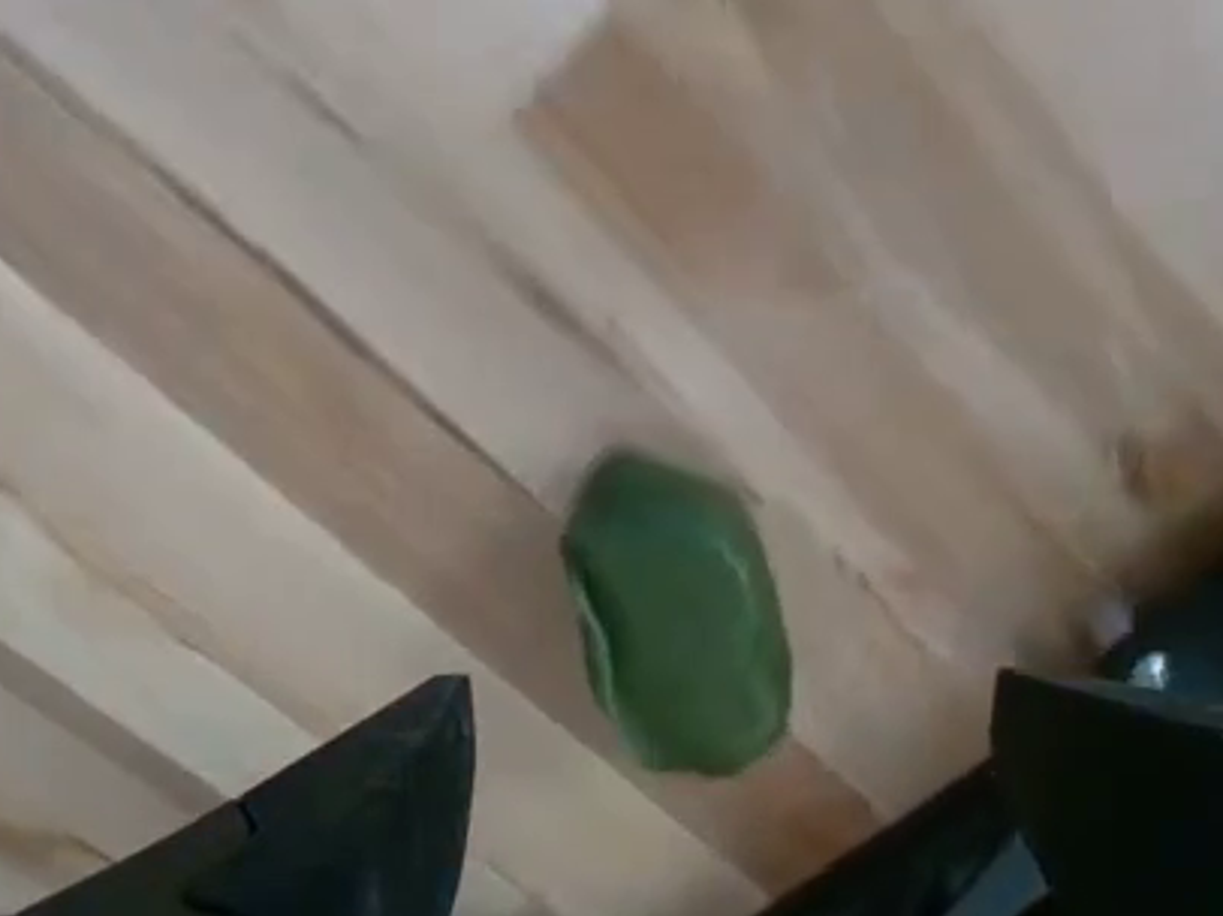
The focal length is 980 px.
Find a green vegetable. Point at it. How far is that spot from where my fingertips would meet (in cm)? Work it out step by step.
Where the fingertips would meet: at (743, 711), depth ≈ 10.9 cm
Green vegetable: at (679, 613), depth ≈ 20.5 cm
Ahead = object depth - fingertip depth = 20.5 - 10.9 = 9.6 cm
Right of the fingertips ≈ -0.4 cm
Down from the fingertips ≈ -0.4 cm
Straight-line distance = √(ahead² + right² + down²) = √(9.6² + (-0.4)² + (-0.4)²) = 9.6 cm
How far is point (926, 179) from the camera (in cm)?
20.8
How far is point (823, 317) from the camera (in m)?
0.221
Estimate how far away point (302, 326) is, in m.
0.220
